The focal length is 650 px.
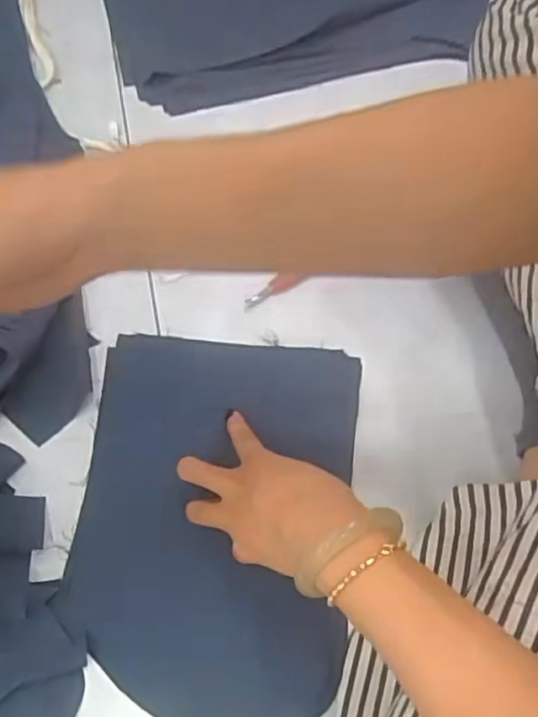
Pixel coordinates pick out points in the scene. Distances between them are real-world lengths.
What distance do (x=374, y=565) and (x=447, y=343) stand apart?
10.76 inches

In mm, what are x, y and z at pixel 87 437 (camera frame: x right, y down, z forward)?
(-141, 67, 490)

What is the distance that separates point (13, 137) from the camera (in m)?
0.608

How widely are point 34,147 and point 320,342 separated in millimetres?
302

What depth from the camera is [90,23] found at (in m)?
0.698

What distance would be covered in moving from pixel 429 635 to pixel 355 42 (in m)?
0.592

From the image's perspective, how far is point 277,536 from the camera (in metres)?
0.365

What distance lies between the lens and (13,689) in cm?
37.9

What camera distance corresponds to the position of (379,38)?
0.727 meters

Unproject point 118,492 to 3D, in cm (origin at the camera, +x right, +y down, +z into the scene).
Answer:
(-11.4, 10.7, 47.3)

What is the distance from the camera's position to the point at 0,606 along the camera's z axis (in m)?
0.405

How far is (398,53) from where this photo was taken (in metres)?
0.721

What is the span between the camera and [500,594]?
14.42 inches

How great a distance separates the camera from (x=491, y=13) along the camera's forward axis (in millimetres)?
526

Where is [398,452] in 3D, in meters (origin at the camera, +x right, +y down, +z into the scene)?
(0.102, 0.085, 0.525)
